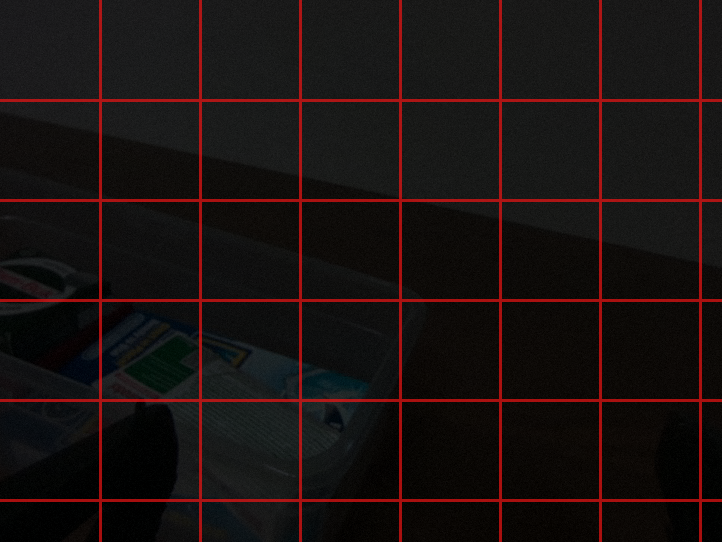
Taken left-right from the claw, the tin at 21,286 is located twenty-one centimetres to the left.
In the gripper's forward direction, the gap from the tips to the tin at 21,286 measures sixteen centimetres.
